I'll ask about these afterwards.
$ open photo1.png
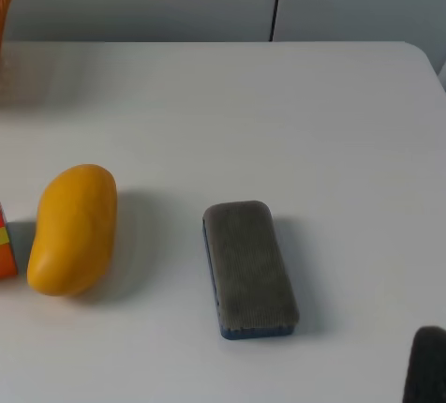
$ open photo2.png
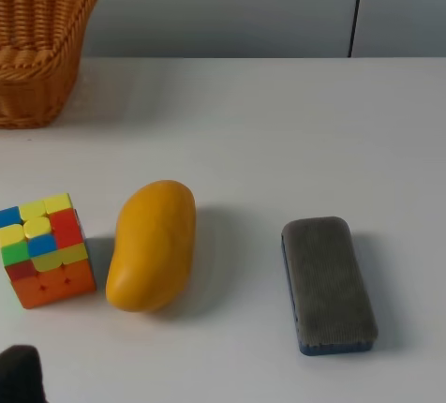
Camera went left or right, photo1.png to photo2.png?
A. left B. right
A
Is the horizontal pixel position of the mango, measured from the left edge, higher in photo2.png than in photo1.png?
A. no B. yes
B
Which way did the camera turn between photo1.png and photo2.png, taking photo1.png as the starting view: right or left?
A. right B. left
B
